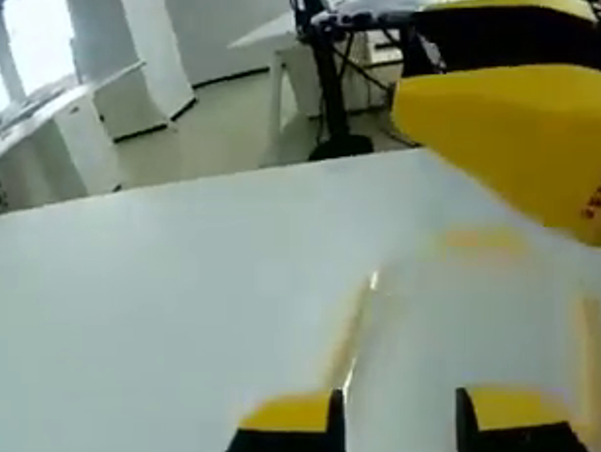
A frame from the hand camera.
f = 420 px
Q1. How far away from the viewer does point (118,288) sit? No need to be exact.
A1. approx. 16in

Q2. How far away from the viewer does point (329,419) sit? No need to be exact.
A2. approx. 4in

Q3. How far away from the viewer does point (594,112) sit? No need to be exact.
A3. approx. 2in

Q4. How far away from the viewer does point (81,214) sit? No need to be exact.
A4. approx. 25in

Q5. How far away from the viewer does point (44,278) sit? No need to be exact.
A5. approx. 19in

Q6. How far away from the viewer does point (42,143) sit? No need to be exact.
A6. approx. 96in

